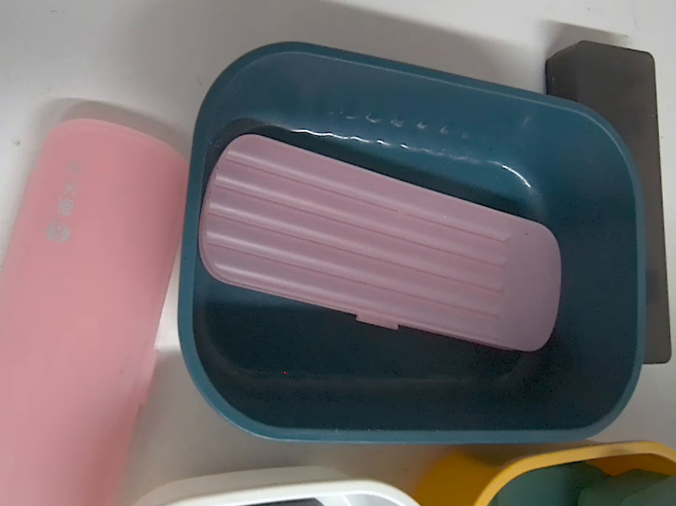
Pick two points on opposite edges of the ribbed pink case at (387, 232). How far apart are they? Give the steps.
Real size ≈ 7.5 cm
Edge pixels: (362, 321), (402, 181)
Size in pixels = √((402 − 362)² + (321 − 181)²) = 146 px
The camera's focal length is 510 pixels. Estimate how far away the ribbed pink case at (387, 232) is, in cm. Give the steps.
Distance from the camera = focal length × real size ÷ size in pixels = 510 × 7.5 ÷ 146 = 26.2 cm
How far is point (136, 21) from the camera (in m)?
0.281
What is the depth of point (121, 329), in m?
0.250
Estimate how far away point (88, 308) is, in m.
0.246
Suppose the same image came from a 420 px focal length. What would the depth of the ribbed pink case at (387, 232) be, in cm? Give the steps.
Distance from the camera = focal length × real size ÷ size in pixels = 420 × 7.5 ÷ 146 = 21.6 cm
